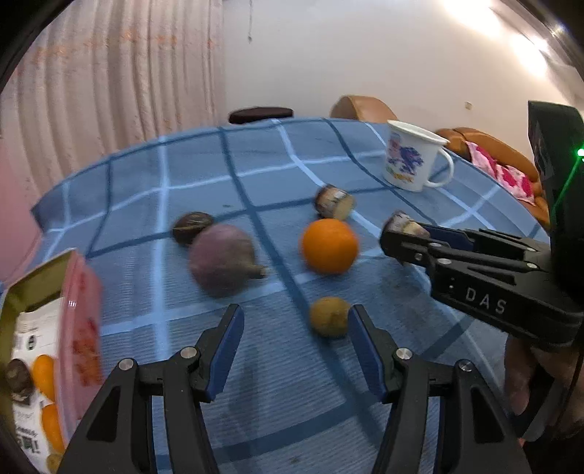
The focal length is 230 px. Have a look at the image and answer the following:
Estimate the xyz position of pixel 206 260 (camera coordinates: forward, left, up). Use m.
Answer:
(0.135, 0.055, -0.006)

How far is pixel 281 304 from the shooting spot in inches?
6.32

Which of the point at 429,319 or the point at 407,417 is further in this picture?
the point at 429,319

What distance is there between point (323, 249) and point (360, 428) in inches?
4.94

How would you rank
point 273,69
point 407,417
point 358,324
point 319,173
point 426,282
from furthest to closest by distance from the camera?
point 273,69 > point 319,173 > point 426,282 > point 358,324 > point 407,417

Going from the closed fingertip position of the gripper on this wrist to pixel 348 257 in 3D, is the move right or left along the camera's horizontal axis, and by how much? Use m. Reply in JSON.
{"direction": "right", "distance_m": 0.042}

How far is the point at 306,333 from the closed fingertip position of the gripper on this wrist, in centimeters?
2.6

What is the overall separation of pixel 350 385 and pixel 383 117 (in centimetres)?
143.9

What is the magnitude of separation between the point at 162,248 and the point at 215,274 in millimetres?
102

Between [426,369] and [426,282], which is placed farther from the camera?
[426,282]

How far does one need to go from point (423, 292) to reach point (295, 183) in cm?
21.1

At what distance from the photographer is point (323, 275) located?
182 mm

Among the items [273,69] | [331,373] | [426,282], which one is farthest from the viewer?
[273,69]

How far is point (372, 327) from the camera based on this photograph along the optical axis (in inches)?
3.64

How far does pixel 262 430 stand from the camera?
0.095 meters

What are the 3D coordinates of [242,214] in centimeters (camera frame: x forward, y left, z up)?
(23.6, 5.5, 3.9)

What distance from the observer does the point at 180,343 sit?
0.425 feet

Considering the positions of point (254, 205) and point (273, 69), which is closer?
point (254, 205)

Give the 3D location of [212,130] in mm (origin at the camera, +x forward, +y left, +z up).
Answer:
(328, 139, 208)

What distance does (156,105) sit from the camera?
1073mm

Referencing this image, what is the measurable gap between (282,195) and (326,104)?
2397 mm

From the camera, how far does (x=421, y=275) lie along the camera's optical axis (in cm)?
17.7

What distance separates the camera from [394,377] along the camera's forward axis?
0.214 ft

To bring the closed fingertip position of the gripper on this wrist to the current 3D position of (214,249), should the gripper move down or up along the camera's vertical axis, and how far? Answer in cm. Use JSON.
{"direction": "up", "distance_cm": 3.6}

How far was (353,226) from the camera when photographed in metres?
0.229

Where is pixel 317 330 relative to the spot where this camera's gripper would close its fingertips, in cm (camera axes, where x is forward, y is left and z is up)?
(0.7, -1.5, -1.6)

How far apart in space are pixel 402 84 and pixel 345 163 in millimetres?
2413
